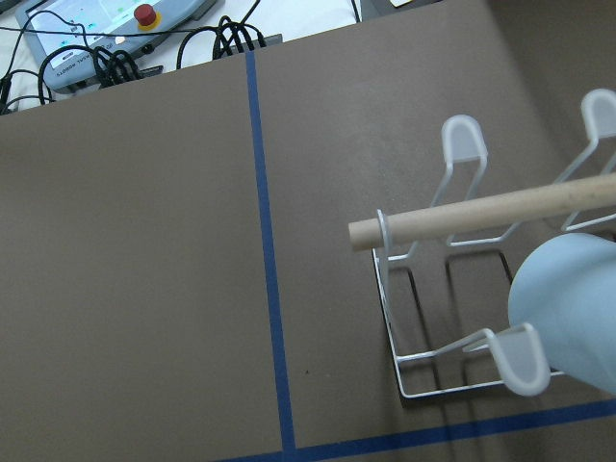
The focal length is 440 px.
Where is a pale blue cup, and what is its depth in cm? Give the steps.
Pixel: (563, 288)
Opposite edges: (562, 235), (562, 371)
Size in pixels = 371 - 235 = 136 px
Physical size ≈ 7.2 cm
Depth = focal length * physical size / size in pixels = 440 * 7.2 / 136 = 23.3 cm
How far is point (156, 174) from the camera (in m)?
0.444
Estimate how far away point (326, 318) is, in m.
0.357
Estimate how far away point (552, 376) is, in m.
0.311
